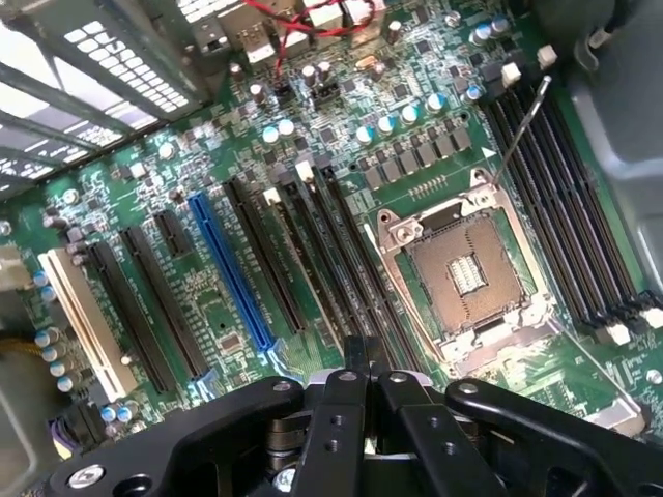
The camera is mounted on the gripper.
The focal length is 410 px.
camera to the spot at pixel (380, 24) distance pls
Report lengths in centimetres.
20

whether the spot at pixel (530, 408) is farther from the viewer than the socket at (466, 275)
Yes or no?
No

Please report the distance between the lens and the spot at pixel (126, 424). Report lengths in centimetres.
23

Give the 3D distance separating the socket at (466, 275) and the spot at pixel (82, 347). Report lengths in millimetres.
218

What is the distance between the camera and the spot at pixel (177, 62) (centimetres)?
18

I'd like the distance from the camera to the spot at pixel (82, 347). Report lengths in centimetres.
23

